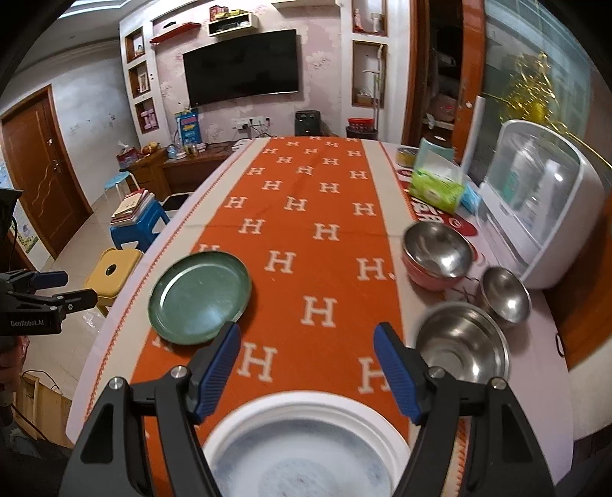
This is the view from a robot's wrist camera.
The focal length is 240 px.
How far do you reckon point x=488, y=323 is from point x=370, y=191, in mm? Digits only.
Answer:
407
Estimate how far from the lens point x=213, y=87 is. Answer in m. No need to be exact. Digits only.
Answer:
1.59
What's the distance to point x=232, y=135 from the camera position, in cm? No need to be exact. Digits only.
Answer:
201
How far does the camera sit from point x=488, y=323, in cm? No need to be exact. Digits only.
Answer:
23
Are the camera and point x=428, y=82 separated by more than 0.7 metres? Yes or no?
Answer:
Yes
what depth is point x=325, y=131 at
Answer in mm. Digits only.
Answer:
1904
